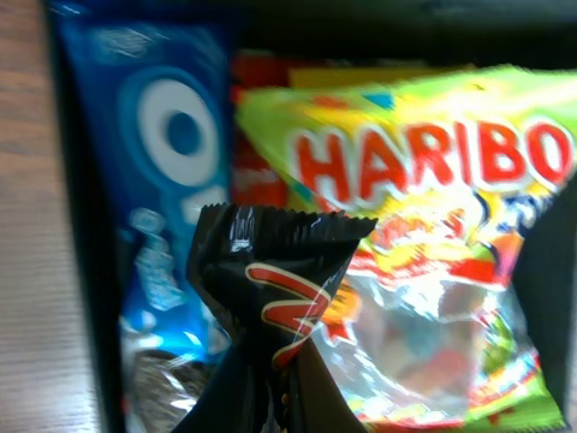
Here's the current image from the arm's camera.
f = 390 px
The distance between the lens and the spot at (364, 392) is 0.144 m.
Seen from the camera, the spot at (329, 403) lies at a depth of 0.062 m.
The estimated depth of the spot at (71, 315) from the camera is 0.183 m.
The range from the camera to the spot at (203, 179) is 0.110 m.
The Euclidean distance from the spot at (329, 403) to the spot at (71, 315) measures 0.166 m.
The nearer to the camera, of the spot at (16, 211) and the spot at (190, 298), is the spot at (190, 298).
